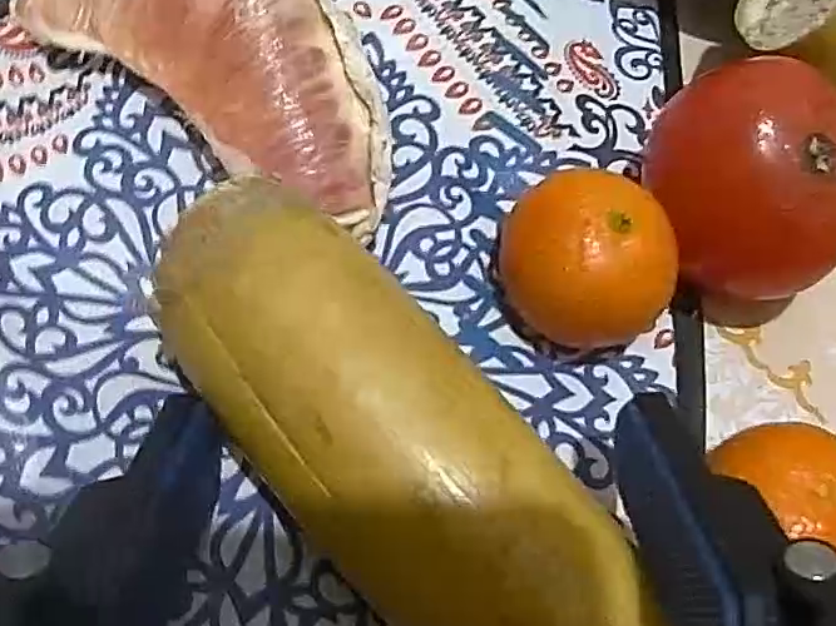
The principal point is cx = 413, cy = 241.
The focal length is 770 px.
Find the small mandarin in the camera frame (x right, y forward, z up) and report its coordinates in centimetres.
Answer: (2.9, 13.1, -0.8)
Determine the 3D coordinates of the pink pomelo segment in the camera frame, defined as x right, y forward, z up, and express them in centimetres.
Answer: (-3.7, 14.8, 3.1)
